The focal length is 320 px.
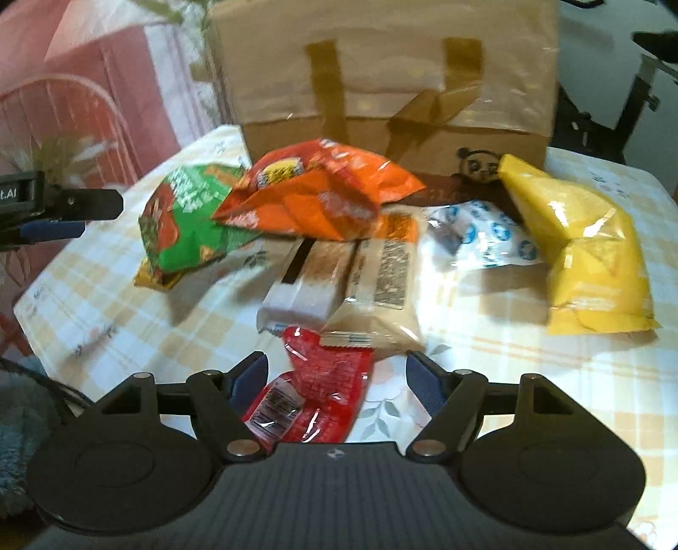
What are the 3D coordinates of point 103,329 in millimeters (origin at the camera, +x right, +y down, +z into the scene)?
(-214, 46, 231)

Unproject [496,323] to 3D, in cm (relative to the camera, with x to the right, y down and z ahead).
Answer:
(10.4, 2.8, 18.5)

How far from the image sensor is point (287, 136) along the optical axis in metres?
0.279

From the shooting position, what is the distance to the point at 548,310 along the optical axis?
0.181 m

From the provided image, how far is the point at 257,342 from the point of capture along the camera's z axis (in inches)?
7.96

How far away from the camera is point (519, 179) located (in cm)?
17.1

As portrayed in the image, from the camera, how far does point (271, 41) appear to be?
208mm

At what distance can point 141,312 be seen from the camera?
9.43 inches

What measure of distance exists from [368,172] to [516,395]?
15.7cm

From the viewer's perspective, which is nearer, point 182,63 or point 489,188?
point 489,188

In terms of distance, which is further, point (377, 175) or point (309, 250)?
point (309, 250)

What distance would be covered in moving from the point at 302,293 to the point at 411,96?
17.0 centimetres

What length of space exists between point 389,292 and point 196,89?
690mm

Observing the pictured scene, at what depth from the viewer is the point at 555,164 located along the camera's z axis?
1.072 ft

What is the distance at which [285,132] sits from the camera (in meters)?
0.275

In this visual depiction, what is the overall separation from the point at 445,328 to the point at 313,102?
21.2 cm

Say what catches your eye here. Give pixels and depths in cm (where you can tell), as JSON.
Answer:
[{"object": "orange bag", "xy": [322, 191], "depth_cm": 18.0}, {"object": "red packet", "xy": [314, 394]}, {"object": "blue-and-white packet", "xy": [483, 237], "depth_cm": 19.6}, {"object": "yellow bag", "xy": [589, 241], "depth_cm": 13.4}]

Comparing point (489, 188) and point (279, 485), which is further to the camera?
point (489, 188)
